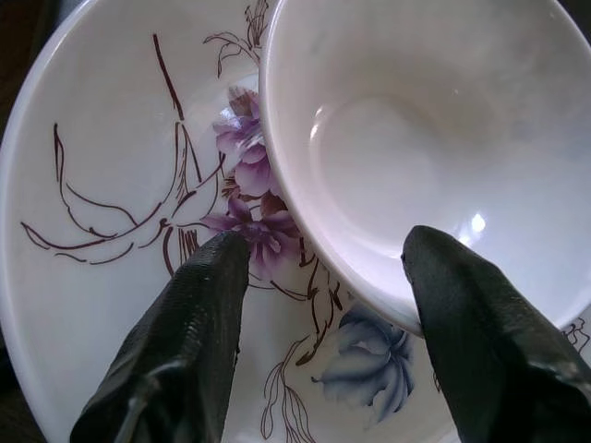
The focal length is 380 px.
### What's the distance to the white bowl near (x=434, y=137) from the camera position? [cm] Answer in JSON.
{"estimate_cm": 15.1}

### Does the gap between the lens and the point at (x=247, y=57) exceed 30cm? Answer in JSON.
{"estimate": false}

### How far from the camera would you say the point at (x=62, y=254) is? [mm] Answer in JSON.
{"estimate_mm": 104}

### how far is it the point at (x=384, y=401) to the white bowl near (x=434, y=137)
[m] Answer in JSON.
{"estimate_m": 0.104}

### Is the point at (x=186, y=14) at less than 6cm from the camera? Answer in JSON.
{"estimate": false}

